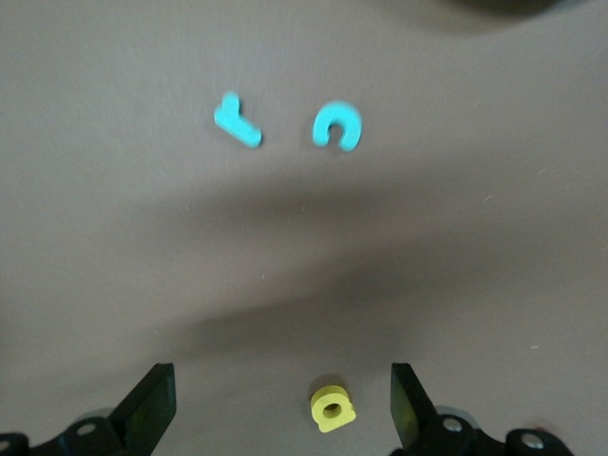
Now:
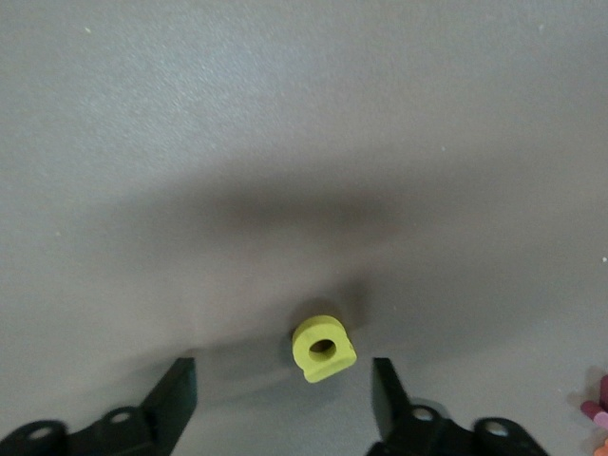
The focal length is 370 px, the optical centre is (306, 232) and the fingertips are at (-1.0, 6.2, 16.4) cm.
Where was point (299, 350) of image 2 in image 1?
[316, 410]
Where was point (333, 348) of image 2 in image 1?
[339, 408]
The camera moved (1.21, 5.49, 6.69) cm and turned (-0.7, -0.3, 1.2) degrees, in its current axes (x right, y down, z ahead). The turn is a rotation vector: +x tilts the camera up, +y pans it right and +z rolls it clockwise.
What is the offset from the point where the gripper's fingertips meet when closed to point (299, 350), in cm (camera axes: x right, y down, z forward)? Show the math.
In image 1: (316, 410)
Lens distortion: small
Corrected for the turn = (316, 410) rotated by (0.7, 0.3, -1.2) degrees = (322, 404)
Disparity in y = 404 - 350 = 54 px
Pixels from centre = 404 - 232 = 172 px
Depth = (focal length * move down - pixels from centre * move ahead) / disparity = (370 * 5.49 - 172 * 6.69) / 54 = (2031.3 - 1150.68) / 54 = 880.62 / 54 = 16.3 cm
Right of the camera = (x - centre x) * depth / focal length = (299 - 306) * 16.3 / 370 = -0.3 cm
Down from the camera = (y - centre y) * depth / focal length = (350 - 232) * 16.3 / 370 = 5.2 cm
From the fingertips = (right, down, depth) - fingertips = (-0.3, 5.2, 16.3) - (-1.0, 6.2, 16.4) = (0.7, -1.0, -0.1) cm
If I closed now, would that point be between the fingertips? yes
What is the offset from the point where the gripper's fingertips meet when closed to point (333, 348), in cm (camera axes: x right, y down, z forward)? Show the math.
In image 1: (339, 408)
Lens distortion: small
Corrected for the turn = (339, 408) rotated by (0.7, 0.3, -1.2) degrees = (344, 402)
Disparity in y = 402 - 348 = 54 px
Pixels from centre = 402 - 232 = 170 px
Depth = (focal length * move down - pixels from centre * move ahead) / disparity = (370 * 5.49 - 170 * 6.69) / 54 = (2031.3 - 1137.3) / 54 = 894 / 54 = 16.6 cm
Right of the camera = (x - centre x) * depth / focal length = (333 - 306) * 16.6 / 370 = 1.2 cm
Down from the camera = (y - centre y) * depth / focal length = (348 - 232) * 16.6 / 370 = 5.2 cm
From the fingertips = (right, down, depth) - fingertips = (1.2, 5.2, 16.6) - (-1.0, 6.2, 16.4) = (2.2, -1.0, 0.2) cm
If I closed now, would that point be between the fingertips? maybe
